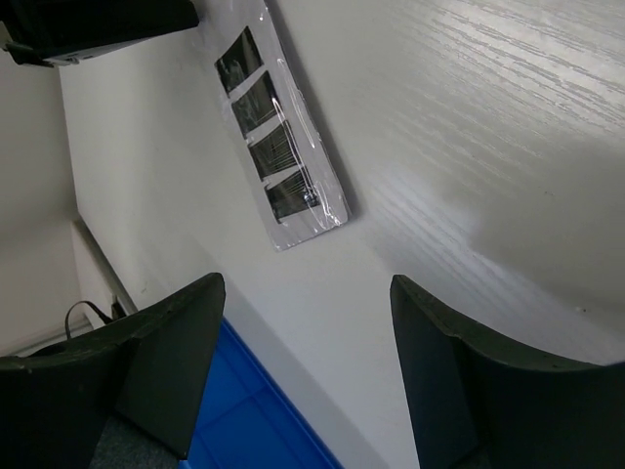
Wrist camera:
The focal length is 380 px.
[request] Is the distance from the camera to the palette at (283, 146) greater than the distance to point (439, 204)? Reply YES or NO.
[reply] YES
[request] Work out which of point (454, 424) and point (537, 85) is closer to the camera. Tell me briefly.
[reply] The nearer one is point (454, 424).
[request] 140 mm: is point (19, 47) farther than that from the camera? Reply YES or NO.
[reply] YES
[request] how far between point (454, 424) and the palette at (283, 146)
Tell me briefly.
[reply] ~176 mm
